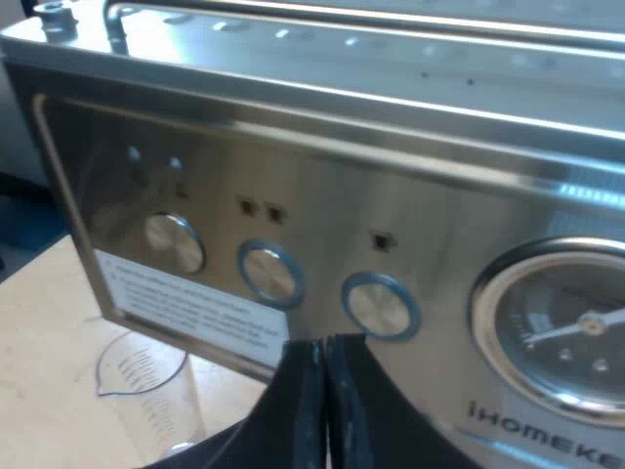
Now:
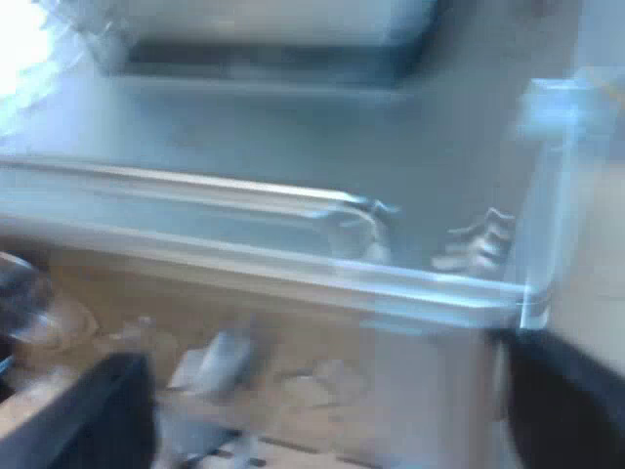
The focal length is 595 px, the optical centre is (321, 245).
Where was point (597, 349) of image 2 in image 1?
out of view
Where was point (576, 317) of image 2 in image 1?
out of view
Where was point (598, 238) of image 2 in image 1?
out of view
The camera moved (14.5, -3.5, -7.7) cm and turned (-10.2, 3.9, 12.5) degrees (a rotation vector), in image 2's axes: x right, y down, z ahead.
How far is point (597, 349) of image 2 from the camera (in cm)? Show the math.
Same point in image 1: out of view, so can't triangulate
Depth ≈ 45.5 cm
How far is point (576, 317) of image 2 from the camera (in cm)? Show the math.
Same point in image 1: out of view, so can't triangulate
Depth ≈ 47.5 cm
